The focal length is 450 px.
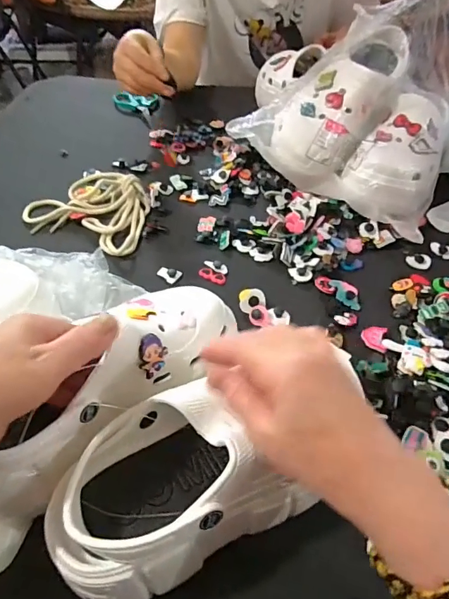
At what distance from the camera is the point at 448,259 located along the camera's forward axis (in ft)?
1.872

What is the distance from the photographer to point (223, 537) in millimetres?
303

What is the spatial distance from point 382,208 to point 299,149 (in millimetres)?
132

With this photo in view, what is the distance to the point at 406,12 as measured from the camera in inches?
24.45

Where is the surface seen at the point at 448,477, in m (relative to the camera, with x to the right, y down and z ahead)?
(0.181, 0.143, 0.366)

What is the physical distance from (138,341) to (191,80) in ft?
2.581

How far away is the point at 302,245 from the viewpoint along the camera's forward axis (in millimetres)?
561

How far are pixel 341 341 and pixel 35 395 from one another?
0.310 m

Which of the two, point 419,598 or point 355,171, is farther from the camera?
point 355,171

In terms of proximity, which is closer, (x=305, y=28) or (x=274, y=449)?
(x=274, y=449)

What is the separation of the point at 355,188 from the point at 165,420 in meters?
0.399

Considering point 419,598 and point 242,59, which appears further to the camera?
point 242,59

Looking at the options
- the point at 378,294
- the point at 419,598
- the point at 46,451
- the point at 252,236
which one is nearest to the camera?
the point at 419,598

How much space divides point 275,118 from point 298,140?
0.188ft

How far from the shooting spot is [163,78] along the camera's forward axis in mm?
612

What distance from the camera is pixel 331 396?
0.233 meters

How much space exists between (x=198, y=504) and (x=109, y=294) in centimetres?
27.8

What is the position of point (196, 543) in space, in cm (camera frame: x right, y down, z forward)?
(-1.8, 15.2, 28.2)

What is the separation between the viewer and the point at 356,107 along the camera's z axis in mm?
587

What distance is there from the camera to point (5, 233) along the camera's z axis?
646 mm

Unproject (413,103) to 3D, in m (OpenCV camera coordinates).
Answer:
(0.246, -0.255, 0.589)

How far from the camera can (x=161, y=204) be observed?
642 millimetres

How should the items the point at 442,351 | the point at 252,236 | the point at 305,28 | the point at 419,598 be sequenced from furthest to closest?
the point at 305,28
the point at 252,236
the point at 442,351
the point at 419,598
